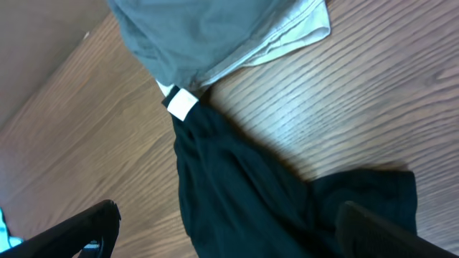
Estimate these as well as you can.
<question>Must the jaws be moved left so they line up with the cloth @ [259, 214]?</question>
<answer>No.</answer>
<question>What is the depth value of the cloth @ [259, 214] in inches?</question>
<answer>Approx. 11.5 inches.</answer>
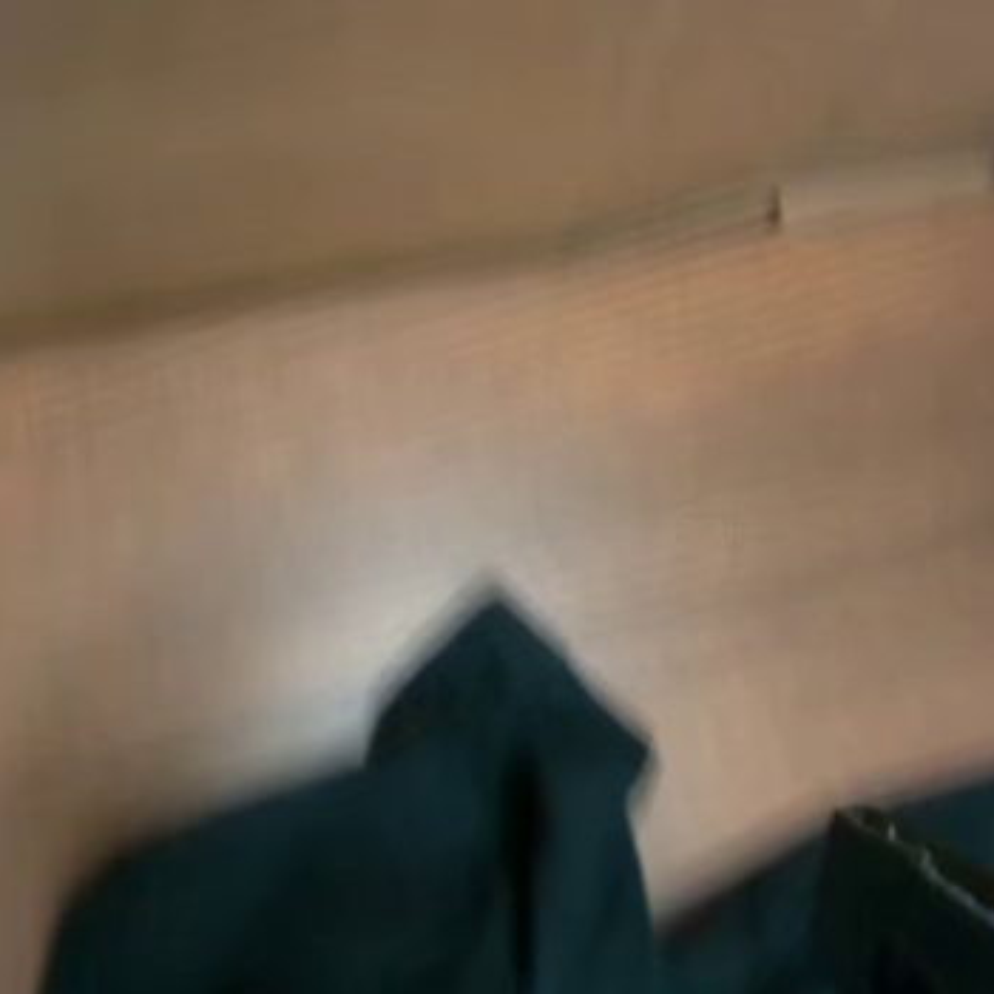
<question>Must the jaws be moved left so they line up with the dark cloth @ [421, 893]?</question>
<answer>No.</answer>
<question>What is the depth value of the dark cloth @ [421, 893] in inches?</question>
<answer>Approx. 12.6 inches.</answer>
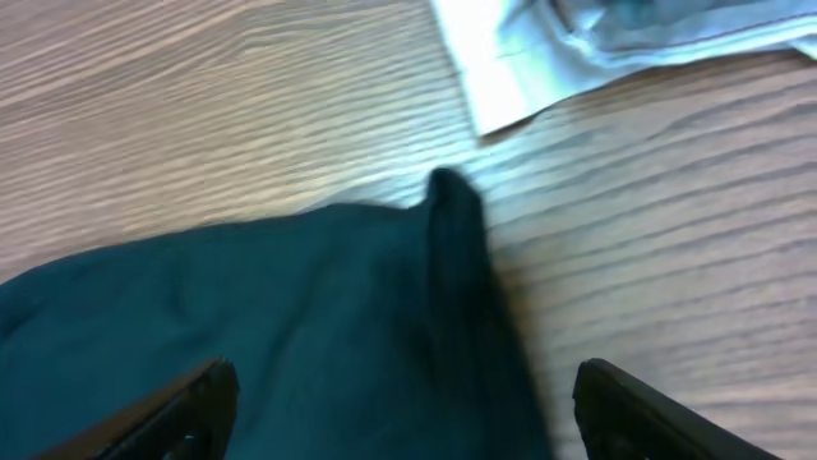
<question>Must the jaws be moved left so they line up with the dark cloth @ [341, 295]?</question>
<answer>Yes.</answer>
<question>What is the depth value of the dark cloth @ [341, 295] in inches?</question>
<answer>Approx. 7.6 inches.</answer>
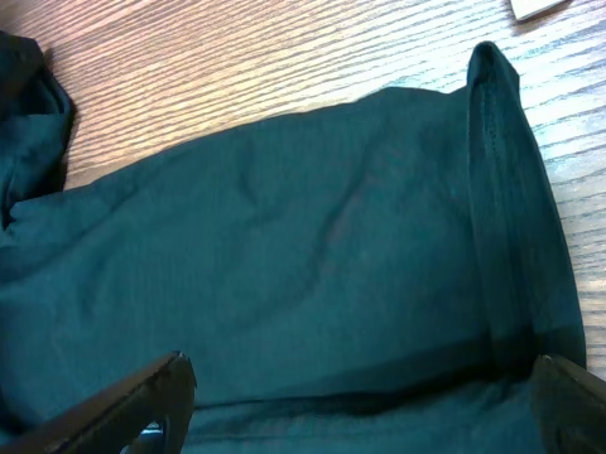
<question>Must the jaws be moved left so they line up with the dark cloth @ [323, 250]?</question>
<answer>Yes.</answer>
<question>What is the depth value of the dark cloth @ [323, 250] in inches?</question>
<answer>Approx. 9.6 inches.</answer>
